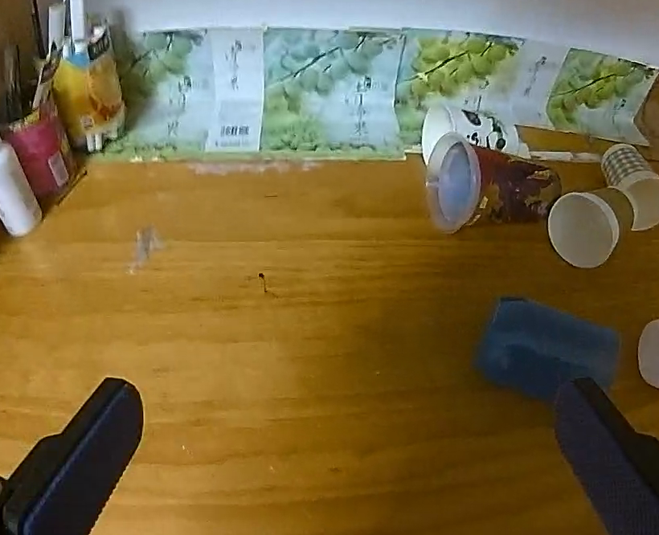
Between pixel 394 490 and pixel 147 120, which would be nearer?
pixel 394 490

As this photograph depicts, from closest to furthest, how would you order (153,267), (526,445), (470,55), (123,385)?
1. (123,385)
2. (526,445)
3. (153,267)
4. (470,55)

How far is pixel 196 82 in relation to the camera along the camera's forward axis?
52.9 cm

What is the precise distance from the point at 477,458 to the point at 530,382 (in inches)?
2.54

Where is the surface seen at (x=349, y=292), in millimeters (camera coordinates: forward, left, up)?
(399, -16, -20)

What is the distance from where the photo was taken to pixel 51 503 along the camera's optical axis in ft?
0.227

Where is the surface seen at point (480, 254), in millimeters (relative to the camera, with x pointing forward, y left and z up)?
(431, -135, 11)

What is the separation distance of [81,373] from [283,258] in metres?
0.192

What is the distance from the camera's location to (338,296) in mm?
396

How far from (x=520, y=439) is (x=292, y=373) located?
174 millimetres

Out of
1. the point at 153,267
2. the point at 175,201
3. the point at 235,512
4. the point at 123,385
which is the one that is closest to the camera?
the point at 123,385

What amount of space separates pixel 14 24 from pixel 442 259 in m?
0.488

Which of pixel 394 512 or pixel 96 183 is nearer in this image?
pixel 394 512

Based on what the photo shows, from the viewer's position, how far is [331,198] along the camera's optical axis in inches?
18.21

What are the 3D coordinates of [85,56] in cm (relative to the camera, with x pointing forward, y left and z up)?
(39.7, 23.4, 19.7)

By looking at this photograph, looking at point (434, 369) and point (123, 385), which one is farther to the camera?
point (434, 369)

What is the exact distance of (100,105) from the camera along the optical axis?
446 millimetres

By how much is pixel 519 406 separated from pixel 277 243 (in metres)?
0.240

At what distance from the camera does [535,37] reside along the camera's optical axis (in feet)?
1.622

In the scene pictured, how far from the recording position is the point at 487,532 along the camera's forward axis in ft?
0.935

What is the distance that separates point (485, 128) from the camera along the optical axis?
1.493 feet

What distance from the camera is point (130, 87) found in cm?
52.2

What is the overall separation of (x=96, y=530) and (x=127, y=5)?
489 millimetres
